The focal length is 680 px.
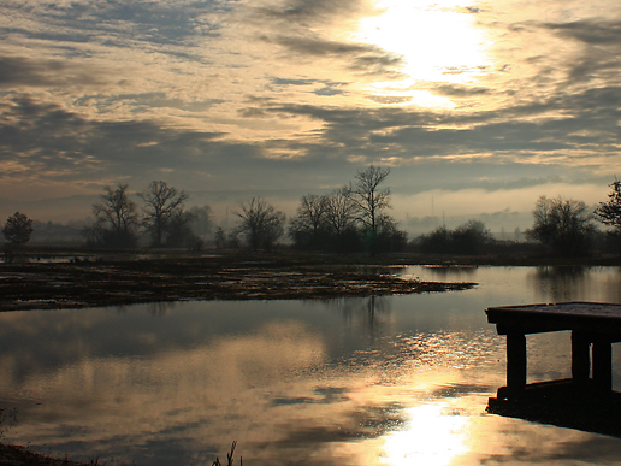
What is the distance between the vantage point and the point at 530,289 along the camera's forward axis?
129 ft

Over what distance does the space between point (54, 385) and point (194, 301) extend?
1890 centimetres

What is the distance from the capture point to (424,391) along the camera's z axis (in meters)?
14.1

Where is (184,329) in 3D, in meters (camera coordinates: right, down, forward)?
(-4.22, 3.26, 24.39)

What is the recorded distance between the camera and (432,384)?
1473 cm

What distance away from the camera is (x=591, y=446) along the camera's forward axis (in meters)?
10.2

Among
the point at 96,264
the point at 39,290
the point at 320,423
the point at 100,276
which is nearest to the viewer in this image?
the point at 320,423

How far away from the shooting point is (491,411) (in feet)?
40.4

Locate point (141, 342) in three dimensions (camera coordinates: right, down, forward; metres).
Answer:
(-4.98, 3.24, 21.46)

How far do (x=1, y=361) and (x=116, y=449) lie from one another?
9351 mm

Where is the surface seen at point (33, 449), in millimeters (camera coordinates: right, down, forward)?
(-3989, 3129, 10767)

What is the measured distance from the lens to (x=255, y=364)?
1775 centimetres

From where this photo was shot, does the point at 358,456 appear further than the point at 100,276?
No

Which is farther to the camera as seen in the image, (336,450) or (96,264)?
(96,264)

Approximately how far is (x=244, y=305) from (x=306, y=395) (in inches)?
729

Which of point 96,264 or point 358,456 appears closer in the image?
point 358,456

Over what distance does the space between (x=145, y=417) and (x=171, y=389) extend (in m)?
2.22

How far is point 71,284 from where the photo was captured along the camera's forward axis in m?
44.6

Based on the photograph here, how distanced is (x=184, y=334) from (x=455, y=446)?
1428cm

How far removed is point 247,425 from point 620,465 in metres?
5.95

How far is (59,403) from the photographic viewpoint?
13980mm

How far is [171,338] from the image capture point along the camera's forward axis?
22.1 metres

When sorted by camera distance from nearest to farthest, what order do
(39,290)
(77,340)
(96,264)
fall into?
(77,340) → (39,290) → (96,264)
